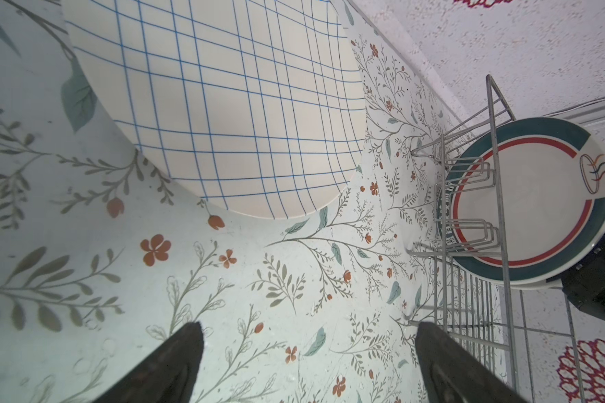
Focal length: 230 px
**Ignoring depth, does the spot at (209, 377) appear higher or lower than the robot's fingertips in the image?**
lower

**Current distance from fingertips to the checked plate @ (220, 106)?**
156 millimetres

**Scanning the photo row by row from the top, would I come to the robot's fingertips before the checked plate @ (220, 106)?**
no

